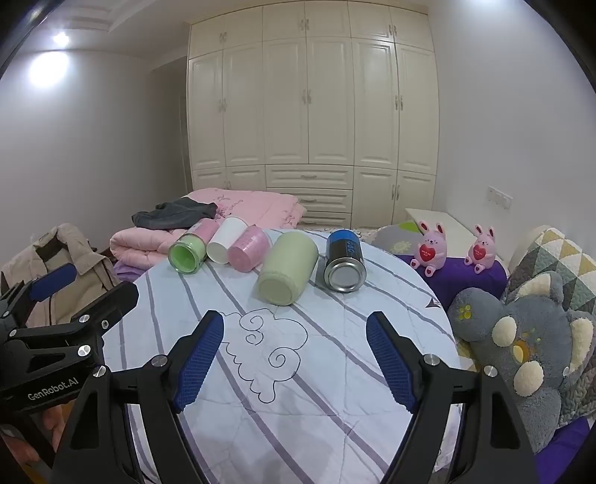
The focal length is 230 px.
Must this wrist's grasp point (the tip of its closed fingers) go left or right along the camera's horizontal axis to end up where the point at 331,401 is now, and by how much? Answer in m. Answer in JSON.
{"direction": "right", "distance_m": 0.036}

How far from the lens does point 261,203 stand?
1.442 meters

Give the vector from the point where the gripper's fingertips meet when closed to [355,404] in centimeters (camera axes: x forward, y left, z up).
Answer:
(5.8, -5.9, -11.2)

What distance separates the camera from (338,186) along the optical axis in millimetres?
2019

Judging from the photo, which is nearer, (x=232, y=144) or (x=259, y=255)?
(x=259, y=255)

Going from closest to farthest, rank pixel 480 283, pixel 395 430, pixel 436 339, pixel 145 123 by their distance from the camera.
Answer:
pixel 395 430 → pixel 436 339 → pixel 480 283 → pixel 145 123

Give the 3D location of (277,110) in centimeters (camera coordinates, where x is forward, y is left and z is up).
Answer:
(177.0, 14.8, 130.1)

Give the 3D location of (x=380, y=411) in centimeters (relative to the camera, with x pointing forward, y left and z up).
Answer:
(17.5, -8.5, -15.4)

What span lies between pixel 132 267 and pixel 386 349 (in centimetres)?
135.7

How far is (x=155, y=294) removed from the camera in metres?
0.351

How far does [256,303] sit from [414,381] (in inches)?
11.60

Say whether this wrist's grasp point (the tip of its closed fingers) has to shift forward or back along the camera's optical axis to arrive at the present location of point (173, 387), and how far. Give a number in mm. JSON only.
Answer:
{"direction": "back", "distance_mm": 67}

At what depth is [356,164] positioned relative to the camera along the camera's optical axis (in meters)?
1.888

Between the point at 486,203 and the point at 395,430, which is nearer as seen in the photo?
the point at 395,430

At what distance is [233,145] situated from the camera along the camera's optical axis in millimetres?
1984

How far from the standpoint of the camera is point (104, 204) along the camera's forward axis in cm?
192.7

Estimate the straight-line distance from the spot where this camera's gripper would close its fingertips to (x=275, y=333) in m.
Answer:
0.171

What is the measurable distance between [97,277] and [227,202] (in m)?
0.926

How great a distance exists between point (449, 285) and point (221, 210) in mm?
1232

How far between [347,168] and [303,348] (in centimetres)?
194.4

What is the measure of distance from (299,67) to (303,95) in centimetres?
29.6

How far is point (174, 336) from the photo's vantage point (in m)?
0.270

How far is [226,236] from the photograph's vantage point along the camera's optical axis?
436 mm

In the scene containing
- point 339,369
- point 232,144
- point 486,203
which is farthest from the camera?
point 232,144

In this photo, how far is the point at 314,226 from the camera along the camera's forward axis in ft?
7.319

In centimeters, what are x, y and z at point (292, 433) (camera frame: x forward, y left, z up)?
(16.3, 0.2, -16.3)

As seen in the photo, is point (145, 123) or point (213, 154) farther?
point (145, 123)
